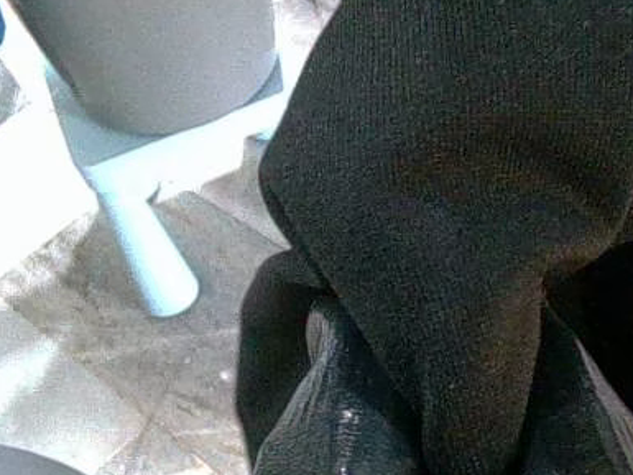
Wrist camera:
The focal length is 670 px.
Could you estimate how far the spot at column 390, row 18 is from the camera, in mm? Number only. 75
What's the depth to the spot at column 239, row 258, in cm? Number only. 101.3
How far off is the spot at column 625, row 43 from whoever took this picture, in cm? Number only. 7.1
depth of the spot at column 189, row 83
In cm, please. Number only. 73.9
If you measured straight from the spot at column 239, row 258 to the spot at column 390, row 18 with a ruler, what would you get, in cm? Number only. 94.7
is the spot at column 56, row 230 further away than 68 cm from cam yep
